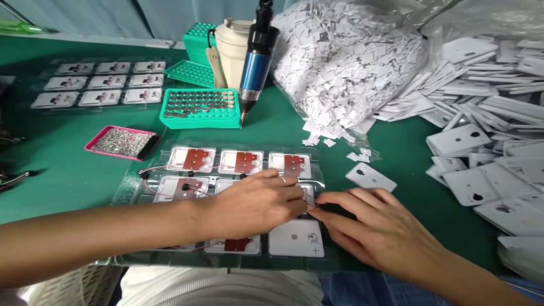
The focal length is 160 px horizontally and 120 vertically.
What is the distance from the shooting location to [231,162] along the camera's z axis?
0.850 ft

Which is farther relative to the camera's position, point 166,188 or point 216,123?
point 216,123

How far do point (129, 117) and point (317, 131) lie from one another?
14.64 inches

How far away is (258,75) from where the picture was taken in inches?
7.20

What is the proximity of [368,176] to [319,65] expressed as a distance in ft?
0.876

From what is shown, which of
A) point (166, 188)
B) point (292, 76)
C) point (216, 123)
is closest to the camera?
point (166, 188)

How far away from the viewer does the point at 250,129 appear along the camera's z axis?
0.308 m

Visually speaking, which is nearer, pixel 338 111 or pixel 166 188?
pixel 166 188

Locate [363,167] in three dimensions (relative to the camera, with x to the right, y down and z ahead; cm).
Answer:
(15.7, 3.2, 31.1)

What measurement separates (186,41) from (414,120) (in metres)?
0.568

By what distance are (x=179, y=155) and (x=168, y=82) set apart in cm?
24.3

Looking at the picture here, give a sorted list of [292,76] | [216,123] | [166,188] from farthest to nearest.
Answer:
[292,76] → [216,123] → [166,188]

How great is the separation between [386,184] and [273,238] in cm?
21.7

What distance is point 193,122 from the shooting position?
251 millimetres

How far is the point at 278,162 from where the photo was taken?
27.8 centimetres

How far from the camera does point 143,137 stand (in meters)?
0.246

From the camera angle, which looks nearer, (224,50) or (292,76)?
(224,50)

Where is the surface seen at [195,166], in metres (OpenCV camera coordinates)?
(-0.123, 0.028, 0.242)

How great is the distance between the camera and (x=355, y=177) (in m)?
0.301

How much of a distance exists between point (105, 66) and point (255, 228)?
536 millimetres

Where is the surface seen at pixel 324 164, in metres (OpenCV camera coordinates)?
(0.091, 0.025, 0.303)

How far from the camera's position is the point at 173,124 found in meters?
0.246

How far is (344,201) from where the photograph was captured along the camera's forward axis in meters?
0.212
